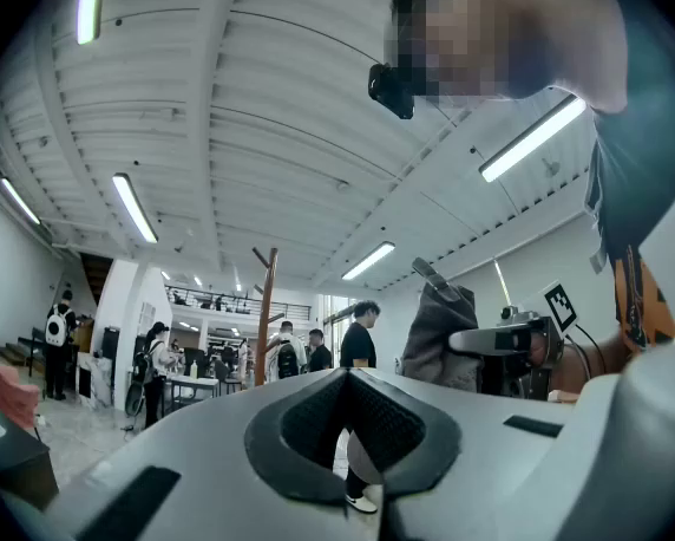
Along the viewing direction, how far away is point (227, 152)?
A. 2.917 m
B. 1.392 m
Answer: B
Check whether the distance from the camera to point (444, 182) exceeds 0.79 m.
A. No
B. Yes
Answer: B
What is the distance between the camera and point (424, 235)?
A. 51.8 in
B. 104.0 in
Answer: B
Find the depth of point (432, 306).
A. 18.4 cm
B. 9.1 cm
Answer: A
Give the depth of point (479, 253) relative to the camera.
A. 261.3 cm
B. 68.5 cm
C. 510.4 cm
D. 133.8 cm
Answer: A
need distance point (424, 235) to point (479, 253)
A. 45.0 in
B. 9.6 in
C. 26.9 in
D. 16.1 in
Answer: A
